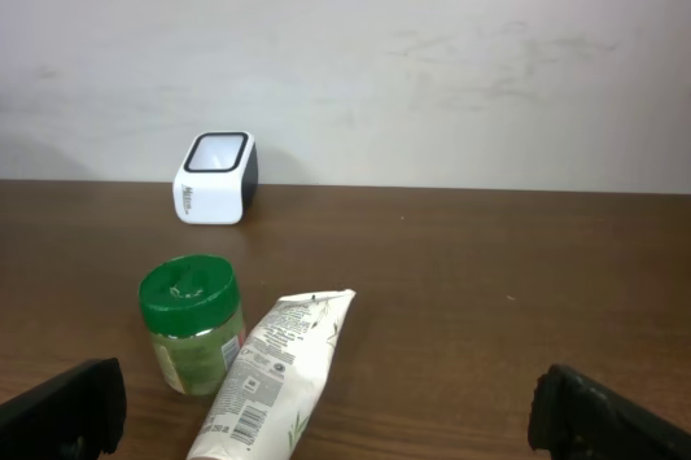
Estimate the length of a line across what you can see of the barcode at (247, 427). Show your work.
True size ~ 1.9 cm
Opposite edges: (242, 440), (255, 409)
Size in the image = sqrt((255 - 242)**2 + (440 - 409)**2) = 34 px
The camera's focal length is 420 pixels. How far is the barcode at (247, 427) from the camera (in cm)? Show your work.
Distance from the camera = focal length * true size / size in the image = 420 * 1.9 / 34 = 23.5 cm
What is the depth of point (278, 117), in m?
0.605
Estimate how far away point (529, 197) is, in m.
0.571
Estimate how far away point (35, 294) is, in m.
0.431
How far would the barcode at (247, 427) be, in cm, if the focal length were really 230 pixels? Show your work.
Distance from the camera = focal length * true size / size in the image = 230 * 1.9 / 34 = 12.9 cm
